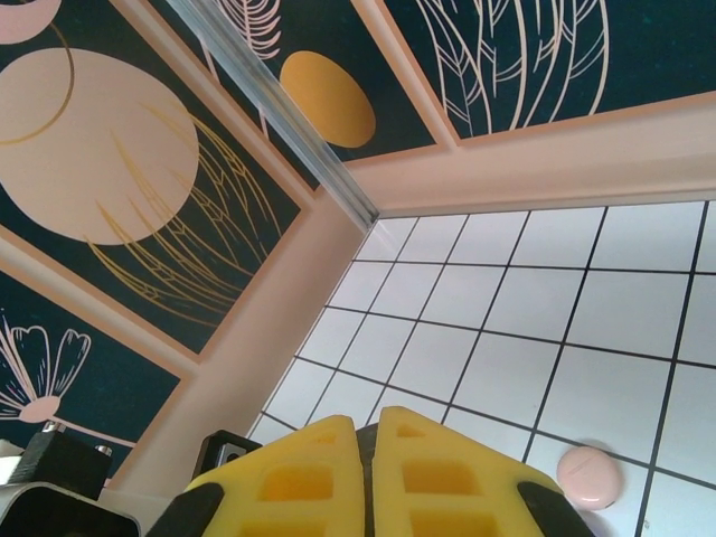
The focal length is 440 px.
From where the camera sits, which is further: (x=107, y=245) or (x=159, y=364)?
(x=159, y=364)

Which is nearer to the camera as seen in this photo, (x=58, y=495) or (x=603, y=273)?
(x=58, y=495)

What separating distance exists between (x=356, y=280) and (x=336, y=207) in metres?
0.175

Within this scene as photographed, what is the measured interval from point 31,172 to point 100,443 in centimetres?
36.3

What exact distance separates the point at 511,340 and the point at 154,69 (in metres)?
0.603

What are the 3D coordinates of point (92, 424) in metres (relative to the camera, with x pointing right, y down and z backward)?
(-0.357, 0.204, -0.589)

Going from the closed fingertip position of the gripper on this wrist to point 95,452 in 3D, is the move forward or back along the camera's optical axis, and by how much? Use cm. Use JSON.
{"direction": "forward", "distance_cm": 3.7}

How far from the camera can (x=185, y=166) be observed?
658 millimetres

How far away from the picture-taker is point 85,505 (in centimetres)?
11.3

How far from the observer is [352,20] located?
0.553m

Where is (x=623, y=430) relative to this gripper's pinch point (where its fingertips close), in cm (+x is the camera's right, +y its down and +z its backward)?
(23.4, 10.5, -29.5)

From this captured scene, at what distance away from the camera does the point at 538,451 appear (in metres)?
0.418

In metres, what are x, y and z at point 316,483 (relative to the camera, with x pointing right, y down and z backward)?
(-0.007, 0.034, -0.070)

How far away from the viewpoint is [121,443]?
614 millimetres

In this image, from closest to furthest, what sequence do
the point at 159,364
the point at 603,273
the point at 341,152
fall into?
the point at 603,273, the point at 159,364, the point at 341,152

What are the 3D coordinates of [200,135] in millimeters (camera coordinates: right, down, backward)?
(-240, -210, -673)

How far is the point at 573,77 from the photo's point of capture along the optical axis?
47.5 centimetres

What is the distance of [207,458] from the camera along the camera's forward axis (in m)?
0.170

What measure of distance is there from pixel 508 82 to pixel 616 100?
4.66 inches

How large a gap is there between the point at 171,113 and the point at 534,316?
0.570m

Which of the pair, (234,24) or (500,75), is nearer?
(500,75)

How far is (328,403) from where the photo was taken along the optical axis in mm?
618

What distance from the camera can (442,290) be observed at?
62.5cm

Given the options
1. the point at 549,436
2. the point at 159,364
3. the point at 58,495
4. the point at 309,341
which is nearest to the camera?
the point at 58,495

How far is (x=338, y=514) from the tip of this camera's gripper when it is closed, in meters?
0.037

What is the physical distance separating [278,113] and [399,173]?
0.229 metres

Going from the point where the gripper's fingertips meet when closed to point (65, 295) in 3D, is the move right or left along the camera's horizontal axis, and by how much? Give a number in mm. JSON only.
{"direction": "left", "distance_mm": 378}
